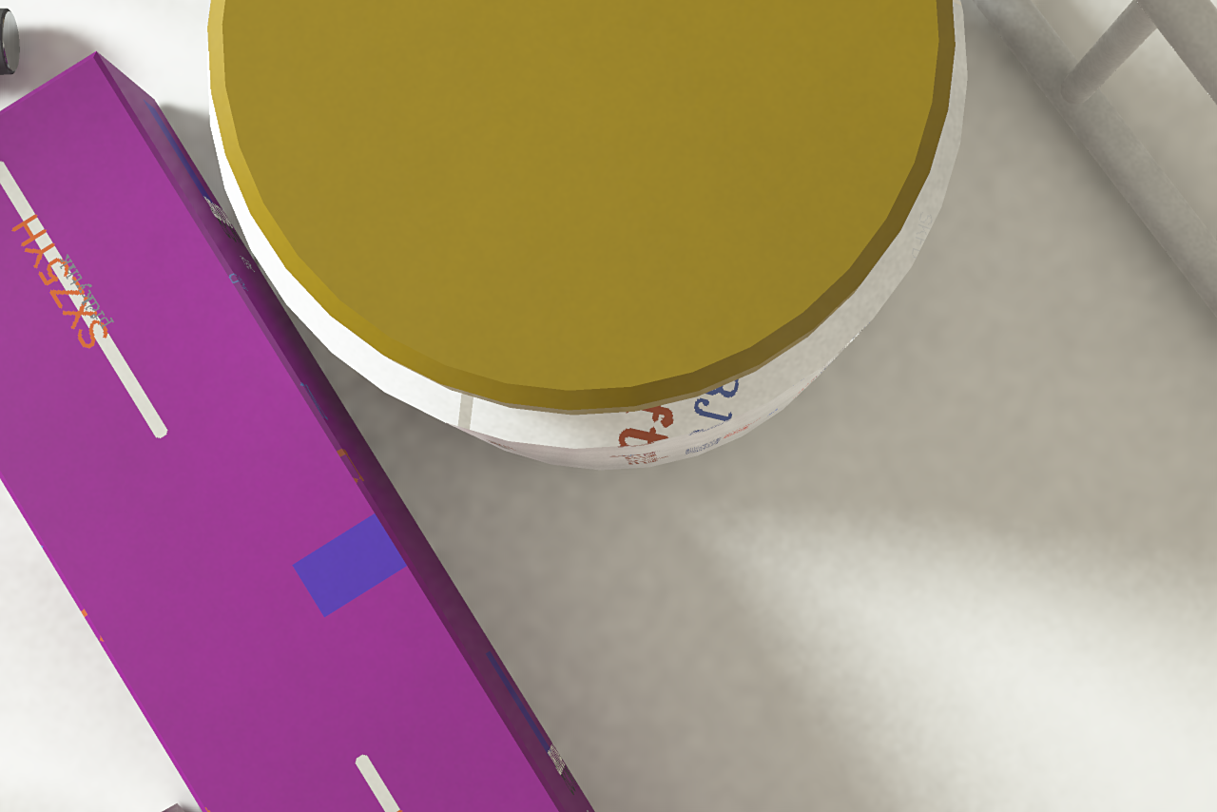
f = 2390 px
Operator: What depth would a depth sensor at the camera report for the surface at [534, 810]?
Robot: 33.7 cm.
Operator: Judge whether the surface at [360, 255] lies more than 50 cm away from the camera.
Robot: No.
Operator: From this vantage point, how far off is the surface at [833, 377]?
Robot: 38.0 cm.
